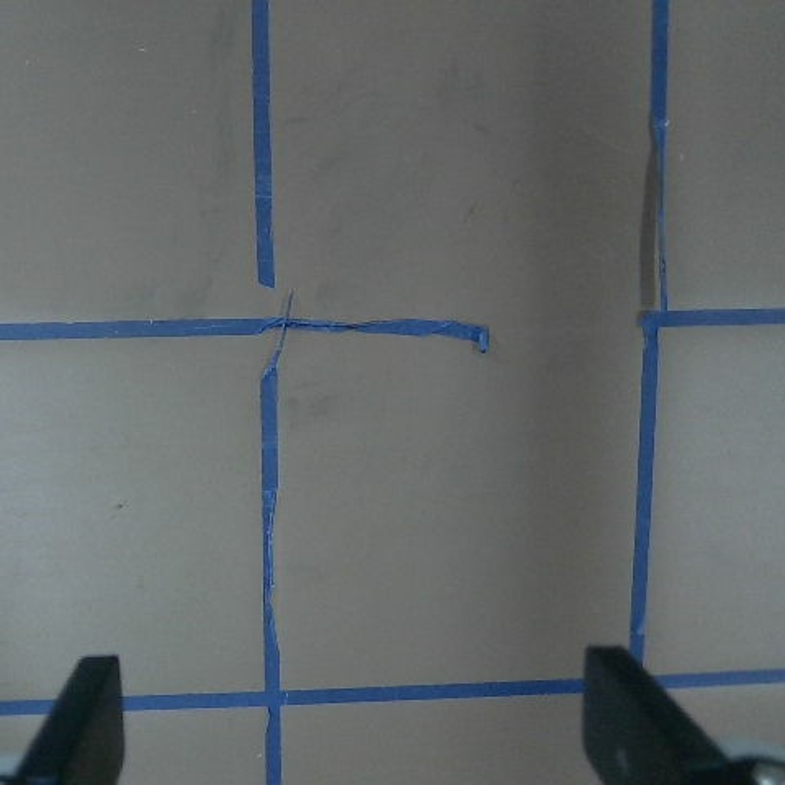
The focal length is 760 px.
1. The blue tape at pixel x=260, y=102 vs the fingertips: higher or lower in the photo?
higher
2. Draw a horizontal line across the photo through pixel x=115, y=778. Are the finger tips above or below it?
above
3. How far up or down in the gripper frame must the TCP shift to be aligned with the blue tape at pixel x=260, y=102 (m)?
0.198 meters up
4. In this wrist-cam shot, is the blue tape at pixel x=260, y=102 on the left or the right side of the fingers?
left
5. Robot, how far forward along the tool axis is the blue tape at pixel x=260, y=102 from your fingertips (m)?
0.302 meters
